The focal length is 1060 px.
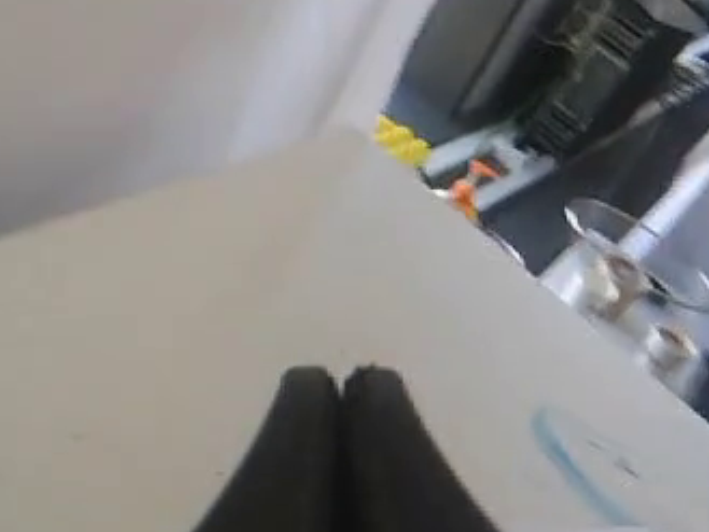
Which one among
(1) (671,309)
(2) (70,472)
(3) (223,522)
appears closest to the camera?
(3) (223,522)

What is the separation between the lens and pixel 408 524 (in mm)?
85

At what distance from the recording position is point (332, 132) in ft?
3.039

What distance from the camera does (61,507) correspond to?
512mm

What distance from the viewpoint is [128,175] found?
729 millimetres

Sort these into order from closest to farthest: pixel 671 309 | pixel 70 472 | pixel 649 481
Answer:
1. pixel 70 472
2. pixel 649 481
3. pixel 671 309

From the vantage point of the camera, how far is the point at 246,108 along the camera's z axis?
79.1 centimetres

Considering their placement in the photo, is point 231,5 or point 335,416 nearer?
point 335,416

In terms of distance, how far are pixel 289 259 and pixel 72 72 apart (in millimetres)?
210

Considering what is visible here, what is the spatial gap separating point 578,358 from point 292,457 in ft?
2.326

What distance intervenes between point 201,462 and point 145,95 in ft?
0.816

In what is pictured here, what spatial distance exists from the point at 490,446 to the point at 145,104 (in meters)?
0.309

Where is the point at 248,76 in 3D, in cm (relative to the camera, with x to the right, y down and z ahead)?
(-7.7, -13.9, 76.5)

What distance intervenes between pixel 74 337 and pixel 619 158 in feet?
6.563

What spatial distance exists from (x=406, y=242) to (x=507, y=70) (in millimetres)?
1708

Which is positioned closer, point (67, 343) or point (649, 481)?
point (67, 343)

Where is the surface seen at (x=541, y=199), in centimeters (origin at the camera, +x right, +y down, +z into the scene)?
(37.1, -13.3, 211.0)

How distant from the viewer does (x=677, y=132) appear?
262.8 centimetres

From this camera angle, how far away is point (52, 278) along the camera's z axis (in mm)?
624

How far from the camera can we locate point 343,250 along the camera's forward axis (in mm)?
784

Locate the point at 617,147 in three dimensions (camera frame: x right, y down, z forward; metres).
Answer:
(0.612, -0.277, 2.478)

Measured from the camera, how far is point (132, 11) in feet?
2.027
